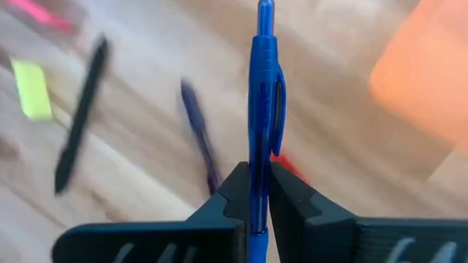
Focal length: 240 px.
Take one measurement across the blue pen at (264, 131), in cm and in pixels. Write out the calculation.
True size: about 1.6 cm
Endpoints: (248, 131), (283, 131)
Apparent size = 283 - 248 = 35 px
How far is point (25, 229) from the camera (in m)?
0.221
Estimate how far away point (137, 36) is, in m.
0.200
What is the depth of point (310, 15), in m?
0.186
